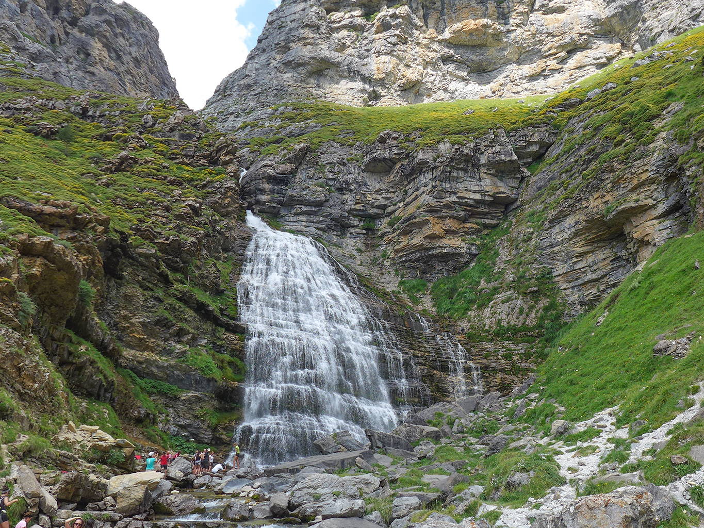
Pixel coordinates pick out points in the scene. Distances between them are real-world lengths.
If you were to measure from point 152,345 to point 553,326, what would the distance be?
26.7m

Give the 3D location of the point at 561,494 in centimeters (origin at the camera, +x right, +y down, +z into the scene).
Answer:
(469, 515, 883)

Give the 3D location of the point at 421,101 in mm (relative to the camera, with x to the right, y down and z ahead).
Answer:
(12845, -30191, 73492)

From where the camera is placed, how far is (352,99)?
73.1 metres

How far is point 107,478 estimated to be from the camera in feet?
39.8

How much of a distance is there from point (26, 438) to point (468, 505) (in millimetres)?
11727

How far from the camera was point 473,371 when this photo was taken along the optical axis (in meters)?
29.7

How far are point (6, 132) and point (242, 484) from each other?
31.2m

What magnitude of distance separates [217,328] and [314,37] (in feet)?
234

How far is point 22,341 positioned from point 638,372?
2033 centimetres

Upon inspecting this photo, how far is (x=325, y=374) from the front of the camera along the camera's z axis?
24.8 meters

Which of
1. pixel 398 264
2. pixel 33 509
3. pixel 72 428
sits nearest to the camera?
pixel 33 509

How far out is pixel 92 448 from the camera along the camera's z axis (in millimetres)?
12793

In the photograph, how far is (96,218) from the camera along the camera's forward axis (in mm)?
20005

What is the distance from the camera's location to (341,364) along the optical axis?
26.0 metres

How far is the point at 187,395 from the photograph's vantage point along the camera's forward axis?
20254 mm

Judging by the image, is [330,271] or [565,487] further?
[330,271]

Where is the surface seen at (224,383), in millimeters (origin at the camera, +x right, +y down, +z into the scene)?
(-6937, 6498, 21410)

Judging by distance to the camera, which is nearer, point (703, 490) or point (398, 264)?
point (703, 490)

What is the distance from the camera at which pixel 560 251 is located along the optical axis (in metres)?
30.6

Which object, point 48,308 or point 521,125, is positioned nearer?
point 48,308

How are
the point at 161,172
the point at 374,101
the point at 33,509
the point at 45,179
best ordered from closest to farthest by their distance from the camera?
the point at 33,509, the point at 45,179, the point at 161,172, the point at 374,101

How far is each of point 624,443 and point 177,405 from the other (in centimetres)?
1869
